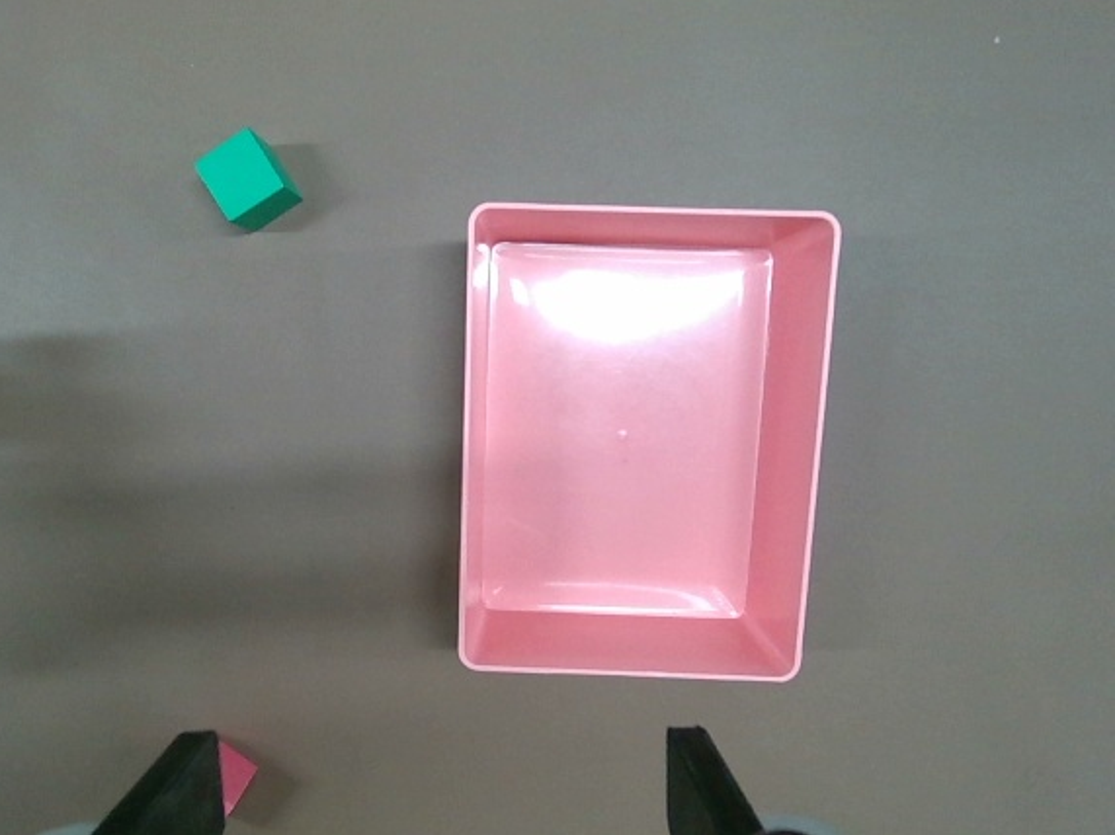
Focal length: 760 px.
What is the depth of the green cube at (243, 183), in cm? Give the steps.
Actual size: about 5.3 cm
Edge pixels: (218, 201), (278, 161)
Size in pixels = sqrt((278 - 218)^2 + (201 - 161)^2) = 72 px
Depth = focal length * actual size / size in pixels = 760 * 5.3 / 72 = 55.9 cm
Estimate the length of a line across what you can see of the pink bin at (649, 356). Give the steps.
Actual size: about 32.6 cm
Edge pixels: (639, 673), (655, 209)
Size in pixels = sqrt((655 - 639)^2 + (673 - 209)^2) = 464 px
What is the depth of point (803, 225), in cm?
50.9
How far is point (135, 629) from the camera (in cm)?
65.0
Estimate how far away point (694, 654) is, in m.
0.566
